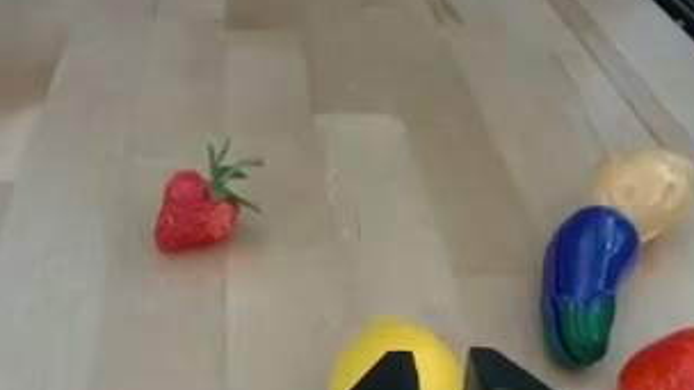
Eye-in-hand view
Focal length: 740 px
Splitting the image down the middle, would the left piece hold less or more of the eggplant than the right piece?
Less
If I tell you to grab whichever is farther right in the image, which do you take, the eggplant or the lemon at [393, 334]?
The eggplant
